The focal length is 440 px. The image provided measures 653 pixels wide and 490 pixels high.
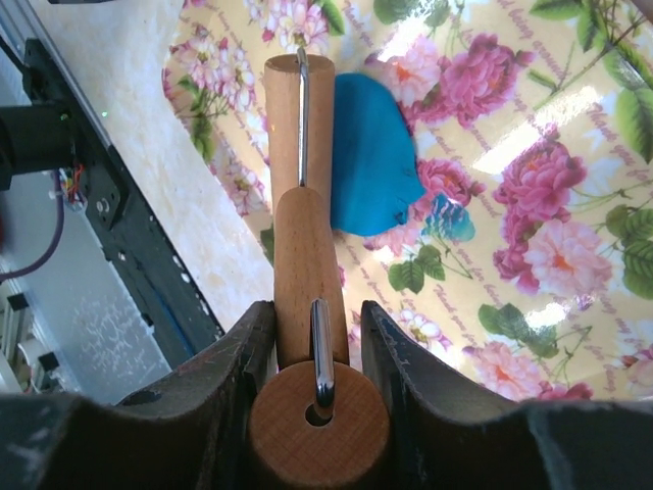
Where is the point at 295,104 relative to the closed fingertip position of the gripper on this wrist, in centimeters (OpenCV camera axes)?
(-1.1, -8.1, 4.0)

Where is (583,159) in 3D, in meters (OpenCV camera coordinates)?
(0.096, -0.032, 0.162)

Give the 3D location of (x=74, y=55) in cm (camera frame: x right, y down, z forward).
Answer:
(-23.4, -17.6, 41.1)

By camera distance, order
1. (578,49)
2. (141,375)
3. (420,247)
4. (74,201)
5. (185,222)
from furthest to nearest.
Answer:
(141,375)
(74,201)
(185,222)
(420,247)
(578,49)

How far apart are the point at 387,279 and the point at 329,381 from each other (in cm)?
16.0

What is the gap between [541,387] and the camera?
20.0 cm

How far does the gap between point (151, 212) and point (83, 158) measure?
105 mm

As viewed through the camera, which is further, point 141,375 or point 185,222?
point 141,375

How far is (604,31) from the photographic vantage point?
147 mm

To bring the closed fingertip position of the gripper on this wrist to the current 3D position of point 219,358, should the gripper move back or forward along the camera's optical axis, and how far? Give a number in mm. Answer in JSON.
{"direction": "back", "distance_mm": 59}

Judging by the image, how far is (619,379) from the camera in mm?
176

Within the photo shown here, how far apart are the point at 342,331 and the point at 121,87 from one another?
1.159 ft

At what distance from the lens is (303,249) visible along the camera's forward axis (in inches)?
6.07

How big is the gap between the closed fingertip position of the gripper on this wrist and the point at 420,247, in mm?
89

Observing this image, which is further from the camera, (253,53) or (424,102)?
(253,53)

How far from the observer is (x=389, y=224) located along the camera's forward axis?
224 mm

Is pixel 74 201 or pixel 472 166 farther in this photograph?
pixel 74 201

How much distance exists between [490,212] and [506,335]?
0.193 ft

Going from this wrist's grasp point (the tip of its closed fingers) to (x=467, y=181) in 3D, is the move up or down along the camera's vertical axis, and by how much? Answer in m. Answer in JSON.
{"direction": "up", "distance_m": 0.050}

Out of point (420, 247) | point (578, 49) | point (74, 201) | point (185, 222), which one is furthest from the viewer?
point (74, 201)

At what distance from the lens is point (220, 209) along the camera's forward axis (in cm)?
33.0

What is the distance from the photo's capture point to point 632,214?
15.7 cm

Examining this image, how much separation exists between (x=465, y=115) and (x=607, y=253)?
0.257 ft

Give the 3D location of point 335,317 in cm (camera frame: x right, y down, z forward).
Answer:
(0.2, 2.0, 12.1)

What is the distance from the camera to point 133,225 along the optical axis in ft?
1.402

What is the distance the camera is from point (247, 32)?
25.6cm

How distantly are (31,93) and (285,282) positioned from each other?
466 mm
